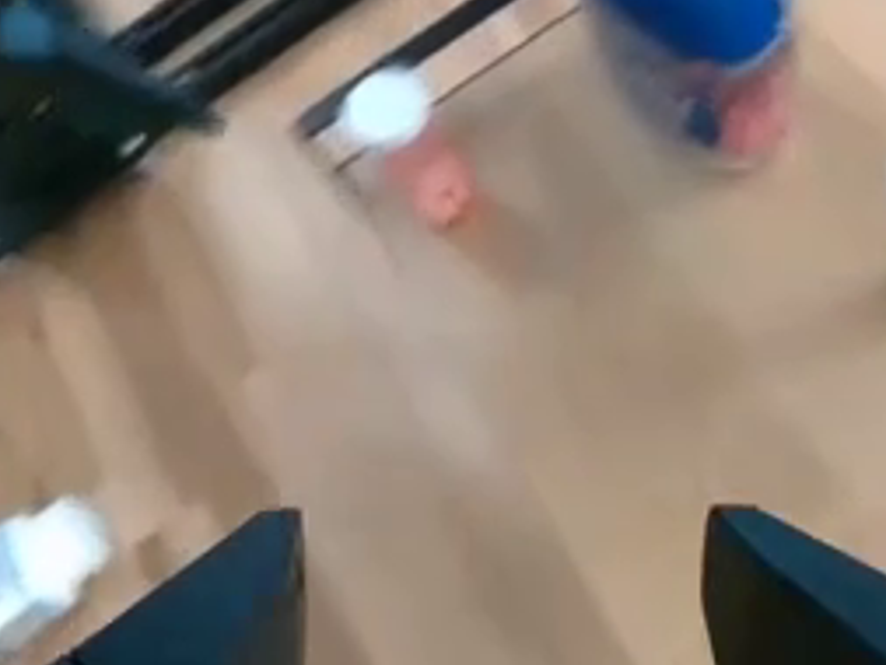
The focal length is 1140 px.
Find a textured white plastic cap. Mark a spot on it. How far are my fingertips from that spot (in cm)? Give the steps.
Where the fingertips would meet: pixel (524, 548), depth ≈ 10.9 cm
Textured white plastic cap: pixel (386, 106), depth ≈ 35.1 cm
Forward = object depth − fingertip depth = 35.1 − 10.9 = 24.2 cm
Right of the fingertips ≈ -1.9 cm
Down from the fingertips ≈ -9.5 cm
Total distance = √(forward² + right² + down²) = √(24.2² + (-1.9)² + (-9.5)²) = 26.1 cm
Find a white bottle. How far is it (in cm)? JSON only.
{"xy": [8, 586], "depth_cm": 53.9}
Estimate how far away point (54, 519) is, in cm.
55.4
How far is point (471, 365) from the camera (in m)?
0.38
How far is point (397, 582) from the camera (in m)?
0.52
